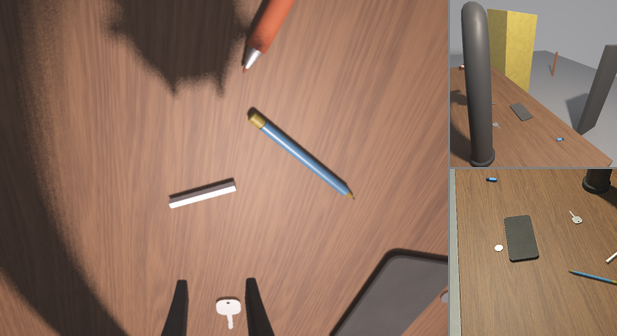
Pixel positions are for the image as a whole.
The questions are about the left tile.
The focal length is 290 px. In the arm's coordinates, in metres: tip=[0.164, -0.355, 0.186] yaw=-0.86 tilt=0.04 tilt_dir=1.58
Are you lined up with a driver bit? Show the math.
Driver bit: pixel (202, 194)
Where the gripper would land: (219, 161)
Error right in the image ≈ -0.013 m
Error up in the image ≈ -0.027 m
Image right, in the arm's axes = (cos(yaw), sin(yaw)) = (cos(-0.86), sin(-0.86)) = (0.652, -0.758)
Image up, in the arm's axes = (-sin(yaw), cos(yaw)) = (0.758, 0.652)
Move = error right * image right + error up * image up = -0.013 * (0.652, -0.758) + (-0.027) * (0.758, 0.652) = (-0.029, -0.008) m
New position = tip + move = (0.164, -0.355) + (-0.029, -0.008) = (0.135, -0.363) m
Distance to move = sqrt((-0.029)^2 + (-0.008)^2) = 0.030 m
Lined up (within 0.02 m)? 0.030 >= 0.02, so no
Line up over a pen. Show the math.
Pen: pixel (298, 154)
Where the gripper would land: (219, 161)
Error right in the image ≈ 0.059 m
Error up in the image ≈ 0.011 m
Image right, in the arm's axes = (cos(yaw), sin(yaw)) = (cos(-0.86), sin(-0.86)) = (0.652, -0.758)
Image up, in the arm's axes = (-sin(yaw), cos(yaw)) = (0.758, 0.652)
Move = error right * image right + error up * image up = 0.059 * (0.652, -0.758) + 0.011 * (0.758, 0.652) = (0.047, -0.038) m
New position = tip + move = (0.164, -0.355) + (0.047, -0.038) = (0.211, -0.393) m
Distance to move = sqrt(0.047^2 + (-0.038)^2) = 0.060 m
Lined up before moving (within 0.02 m)? 0.060 >= 0.02, so no
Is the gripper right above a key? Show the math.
Key: pixel (228, 308)
Where the gripper would land: (219, 161)
Error right in the image ≈ 0.010 m
Error up in the image ≈ -0.183 m
Image right, in the arm's axes = (cos(yaw), sin(yaw)) = (cos(-0.86), sin(-0.86)) = (0.652, -0.758)
Image up, in the arm's axes = (-sin(yaw), cos(yaw)) = (0.758, 0.652)
Move = error right * image right + error up * image up = 0.010 * (0.652, -0.758) + (-0.183) * (0.758, 0.652) = (-0.132, -0.127) m
New position = tip + move = (0.164, -0.355) + (-0.132, -0.127) = (0.032, -0.482) m
Distance to move = sqrt((-0.132)^2 + (-0.127)^2) = 0.183 m
Lined up (within 0.02 m)? 0.183 >= 0.02, so no
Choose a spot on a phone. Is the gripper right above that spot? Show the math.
Phone: pixel (395, 295)
Where the gripper would land: (219, 161)
Error right in the image ≈ 0.182 m
Error up in the image ≈ -0.154 m
Image right, in the arm's axes = (cos(yaw), sin(yaw)) = (cos(-0.86), sin(-0.86)) = (0.652, -0.758)
Image up, in the arm's axes = (-sin(yaw), cos(yaw)) = (0.758, 0.652)
Move = error right * image right + error up * image up = 0.182 * (0.652, -0.758) + (-0.154) * (0.758, 0.652) = (0.002, -0.238) m
New position = tip + move = (0.164, -0.355) + (0.002, -0.238) = (0.166, -0.593) m
Distance to move = sqrt(0.002^2 + (-0.238)^2) = 0.238 m
Lined up (within 0.02 m)? 0.238 >= 0.02, so no
